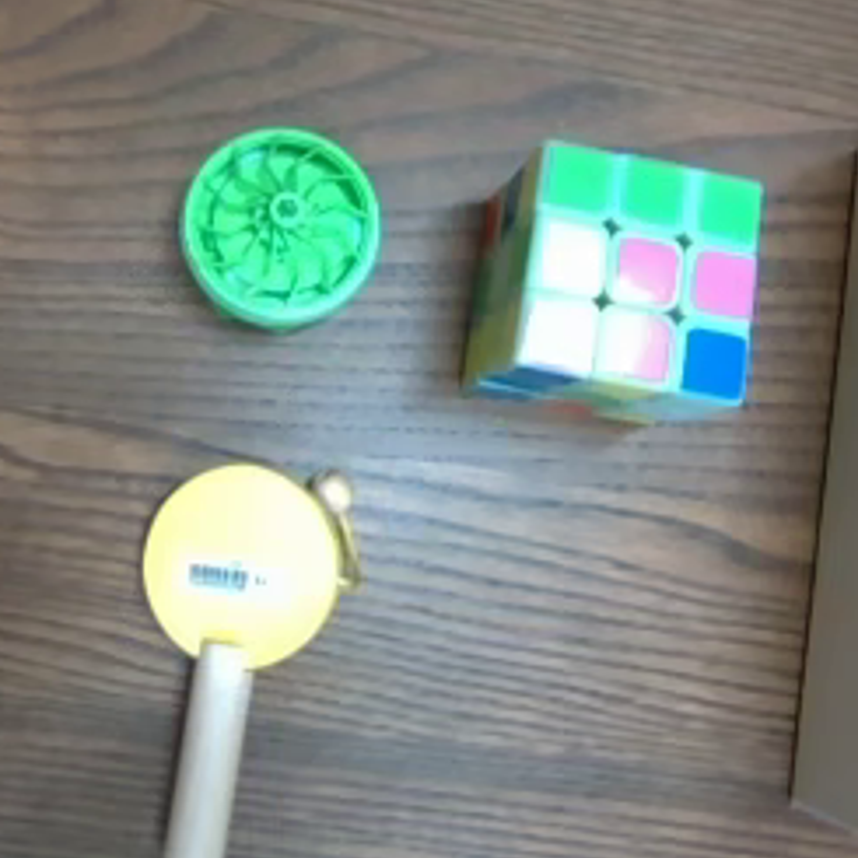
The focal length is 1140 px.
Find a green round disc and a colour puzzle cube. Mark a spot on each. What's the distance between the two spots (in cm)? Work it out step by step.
Green round disc: at (281, 204), depth: about 29.5 cm
Colour puzzle cube: at (607, 334), depth: about 26.5 cm
Offset across the image: about 8.4 cm
Depth offset = 29.5 - 26.5 = 3.0 cm
Straight-line distance = sqrt(offset across the image^2 + depth offset^2) = sqrt(8.4^2 + 3.0^2) = 8.9 cm
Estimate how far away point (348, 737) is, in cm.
29.7
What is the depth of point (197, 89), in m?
0.320
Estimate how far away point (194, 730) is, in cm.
27.8
